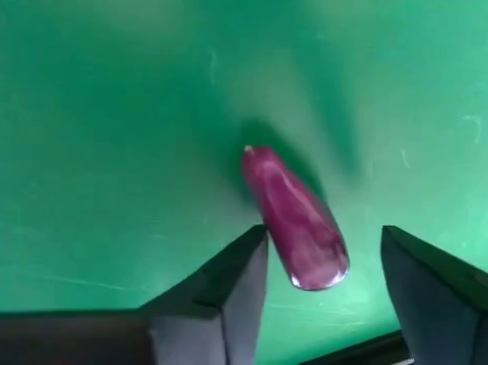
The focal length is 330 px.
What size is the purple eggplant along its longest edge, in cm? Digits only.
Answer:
4.9
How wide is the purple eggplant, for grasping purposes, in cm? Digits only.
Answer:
1.8
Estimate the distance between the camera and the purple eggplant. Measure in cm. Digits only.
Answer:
9.4
